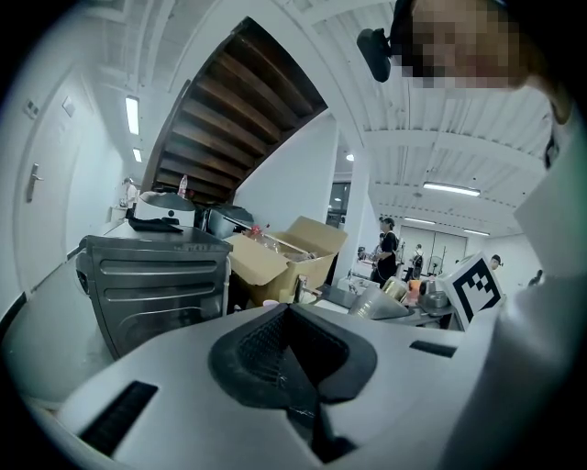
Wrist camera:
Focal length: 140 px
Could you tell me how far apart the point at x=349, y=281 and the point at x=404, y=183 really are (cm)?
300.8 centimeters
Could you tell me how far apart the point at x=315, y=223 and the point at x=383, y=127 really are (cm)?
180.7 centimeters
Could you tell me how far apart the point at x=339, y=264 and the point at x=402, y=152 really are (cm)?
225.4 centimeters
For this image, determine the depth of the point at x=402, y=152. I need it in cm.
184.4 centimeters
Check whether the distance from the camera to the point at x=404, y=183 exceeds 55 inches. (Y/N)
Y
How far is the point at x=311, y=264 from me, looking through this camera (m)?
0.845 meters
